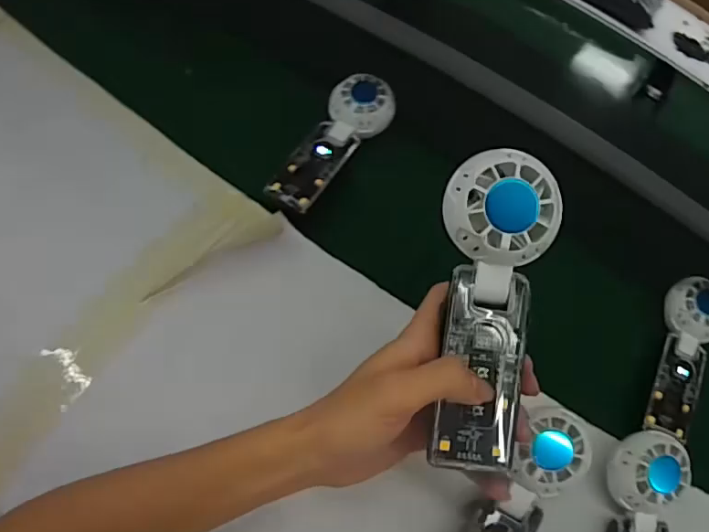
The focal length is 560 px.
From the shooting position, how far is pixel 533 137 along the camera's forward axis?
0.60 meters

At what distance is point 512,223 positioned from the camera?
0.884ft

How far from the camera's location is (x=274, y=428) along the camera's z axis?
0.920 ft

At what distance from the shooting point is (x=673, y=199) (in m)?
0.58

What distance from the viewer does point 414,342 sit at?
11.38 inches

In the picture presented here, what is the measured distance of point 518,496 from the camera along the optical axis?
13.45 inches

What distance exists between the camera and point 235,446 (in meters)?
0.28

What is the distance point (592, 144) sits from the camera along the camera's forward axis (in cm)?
60.1

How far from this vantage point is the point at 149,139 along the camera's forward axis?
0.49m
